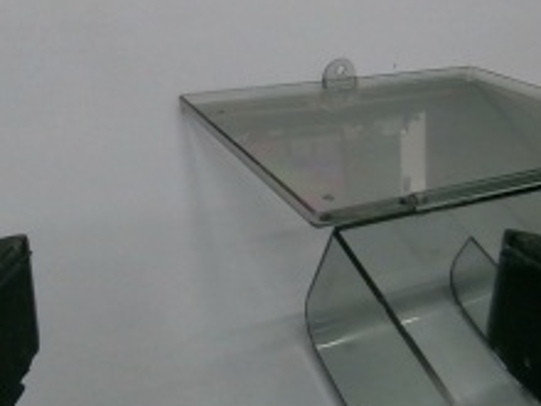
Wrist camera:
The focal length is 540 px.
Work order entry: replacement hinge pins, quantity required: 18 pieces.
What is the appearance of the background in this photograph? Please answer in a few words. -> A plain, pale grey-white surface.
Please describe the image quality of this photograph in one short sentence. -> The image is dim and slightly soft, with muted colours.
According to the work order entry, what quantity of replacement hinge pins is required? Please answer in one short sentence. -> The work order requires 18 pieces.
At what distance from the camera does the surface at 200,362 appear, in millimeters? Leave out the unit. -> 161
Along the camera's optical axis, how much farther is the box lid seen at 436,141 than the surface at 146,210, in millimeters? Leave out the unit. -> 74
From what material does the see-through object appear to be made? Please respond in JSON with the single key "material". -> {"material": "clear plastic"}
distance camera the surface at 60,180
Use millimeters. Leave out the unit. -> 202
